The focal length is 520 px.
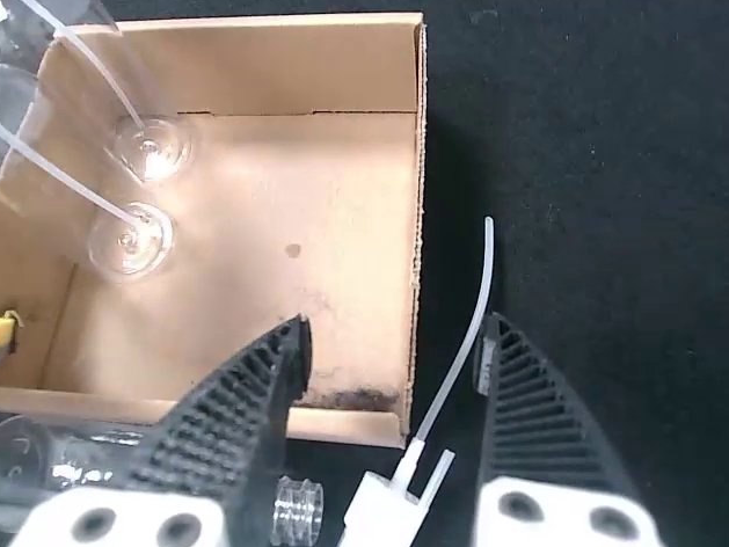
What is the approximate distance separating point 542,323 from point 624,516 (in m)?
0.123

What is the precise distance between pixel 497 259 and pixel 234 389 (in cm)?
13.5

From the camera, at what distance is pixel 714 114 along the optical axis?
221 millimetres

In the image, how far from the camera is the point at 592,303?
0.197 metres

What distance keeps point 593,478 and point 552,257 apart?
13.1cm

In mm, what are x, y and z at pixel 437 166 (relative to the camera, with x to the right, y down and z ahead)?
(32, -47, 231)

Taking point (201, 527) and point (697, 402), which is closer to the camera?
point (201, 527)

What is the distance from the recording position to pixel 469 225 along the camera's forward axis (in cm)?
21.7

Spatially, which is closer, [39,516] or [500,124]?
[39,516]

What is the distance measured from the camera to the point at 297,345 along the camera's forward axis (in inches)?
4.72

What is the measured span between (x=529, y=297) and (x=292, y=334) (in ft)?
0.365

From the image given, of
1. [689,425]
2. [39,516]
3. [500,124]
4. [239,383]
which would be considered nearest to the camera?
[39,516]

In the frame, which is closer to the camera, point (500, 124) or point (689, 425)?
point (689, 425)

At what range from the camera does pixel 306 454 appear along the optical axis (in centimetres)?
19.7

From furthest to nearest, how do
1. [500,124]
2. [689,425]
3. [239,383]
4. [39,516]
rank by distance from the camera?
[500,124] > [689,425] > [239,383] > [39,516]

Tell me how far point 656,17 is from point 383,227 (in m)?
0.160

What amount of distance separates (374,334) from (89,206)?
0.146 meters

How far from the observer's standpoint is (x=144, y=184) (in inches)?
10.05

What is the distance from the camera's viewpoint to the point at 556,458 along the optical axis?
8.9 centimetres

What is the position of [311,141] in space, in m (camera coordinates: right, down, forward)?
(-0.026, -0.064, 0.255)

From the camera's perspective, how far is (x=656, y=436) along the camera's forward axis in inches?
6.99

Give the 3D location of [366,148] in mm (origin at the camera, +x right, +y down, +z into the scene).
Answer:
(1, -59, 249)

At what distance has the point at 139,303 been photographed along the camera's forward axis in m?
0.235
